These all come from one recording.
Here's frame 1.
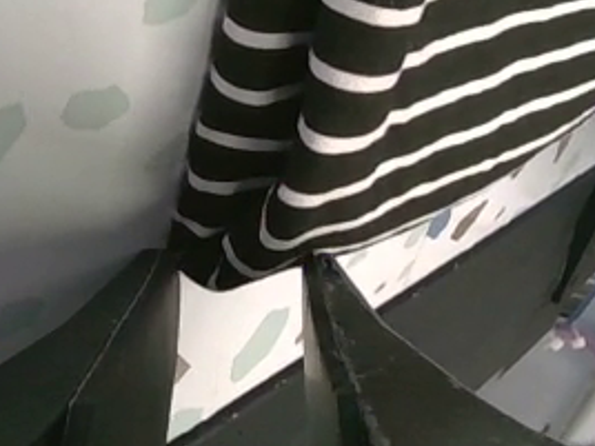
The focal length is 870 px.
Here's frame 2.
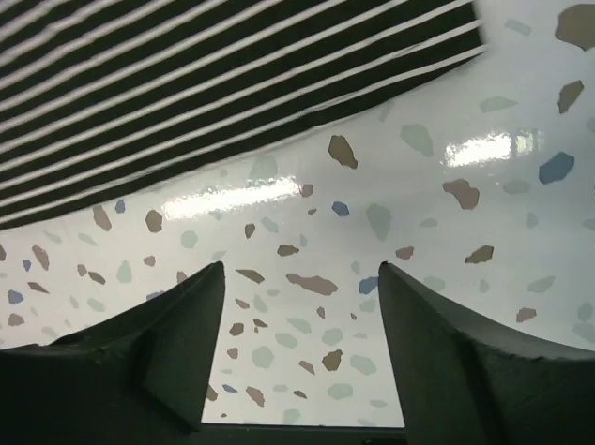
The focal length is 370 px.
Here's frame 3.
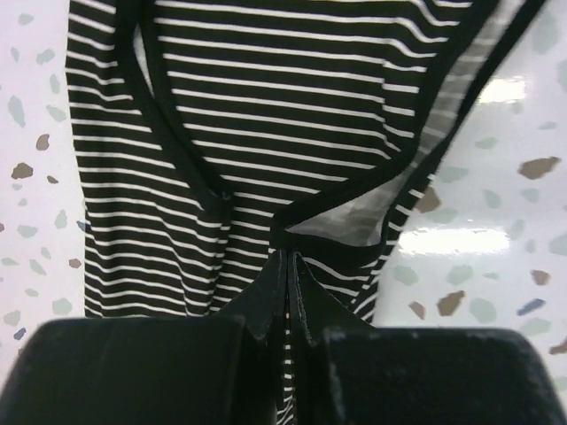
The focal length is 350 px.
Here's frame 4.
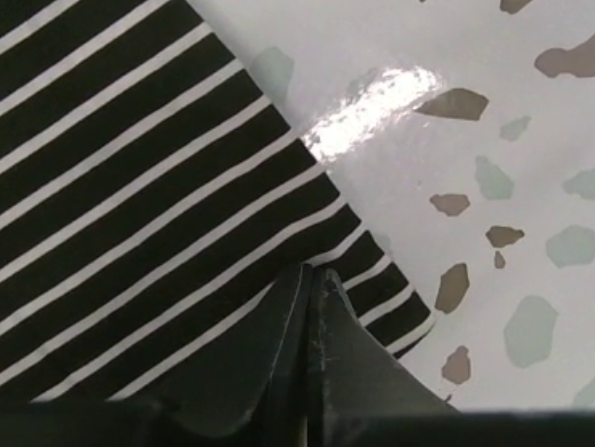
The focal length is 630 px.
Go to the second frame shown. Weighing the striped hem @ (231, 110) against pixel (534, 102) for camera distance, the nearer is pixel (534, 102).
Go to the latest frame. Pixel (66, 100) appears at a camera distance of 13.4cm.
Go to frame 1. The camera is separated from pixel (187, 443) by 20.3cm.
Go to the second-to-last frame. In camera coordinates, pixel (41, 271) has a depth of 26.2cm.
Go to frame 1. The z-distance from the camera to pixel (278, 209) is 14.1cm.
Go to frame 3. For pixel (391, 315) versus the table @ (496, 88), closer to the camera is the table @ (496, 88).
